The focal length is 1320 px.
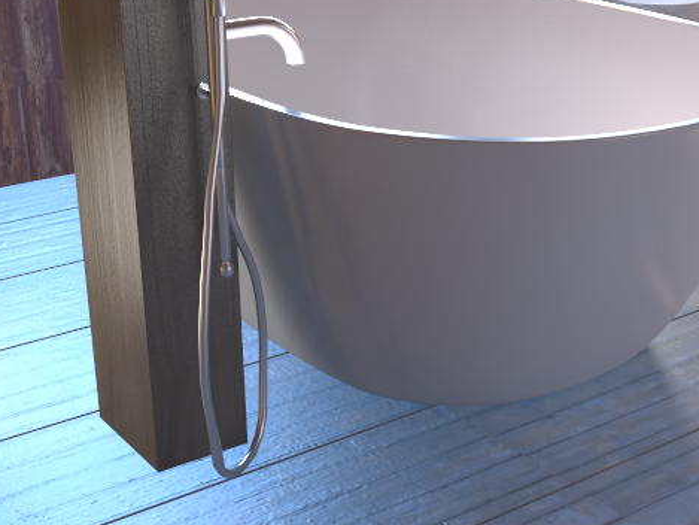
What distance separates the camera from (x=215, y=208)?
7.73 ft

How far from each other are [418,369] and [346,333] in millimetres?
154

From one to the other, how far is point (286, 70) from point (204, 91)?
1.60m

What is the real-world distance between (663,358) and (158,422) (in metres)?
1.13

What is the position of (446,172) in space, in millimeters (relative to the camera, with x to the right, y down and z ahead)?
(161, -150, 2194)

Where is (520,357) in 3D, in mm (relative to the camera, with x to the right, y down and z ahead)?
(324, 179, 2485)

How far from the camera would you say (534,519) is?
229cm

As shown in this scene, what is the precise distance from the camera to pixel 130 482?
243 centimetres

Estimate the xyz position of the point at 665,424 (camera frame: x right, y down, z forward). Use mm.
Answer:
(627, 321, 2592)

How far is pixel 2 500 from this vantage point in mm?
2386

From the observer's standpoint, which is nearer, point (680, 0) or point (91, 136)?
point (91, 136)

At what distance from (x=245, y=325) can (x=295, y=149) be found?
2.65 ft

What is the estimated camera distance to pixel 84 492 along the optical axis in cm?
240

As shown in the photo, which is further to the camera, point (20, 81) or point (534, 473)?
point (20, 81)

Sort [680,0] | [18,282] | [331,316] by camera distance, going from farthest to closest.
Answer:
[680,0] → [18,282] → [331,316]

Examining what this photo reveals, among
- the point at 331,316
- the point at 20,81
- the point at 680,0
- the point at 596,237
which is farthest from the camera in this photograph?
the point at 680,0

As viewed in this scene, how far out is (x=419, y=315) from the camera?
2419mm

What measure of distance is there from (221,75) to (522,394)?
90 centimetres

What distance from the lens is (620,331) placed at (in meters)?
2.56

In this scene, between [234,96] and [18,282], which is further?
[18,282]

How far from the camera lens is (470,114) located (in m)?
3.55

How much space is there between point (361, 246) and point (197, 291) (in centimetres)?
31

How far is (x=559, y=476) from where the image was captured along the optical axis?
2.42m
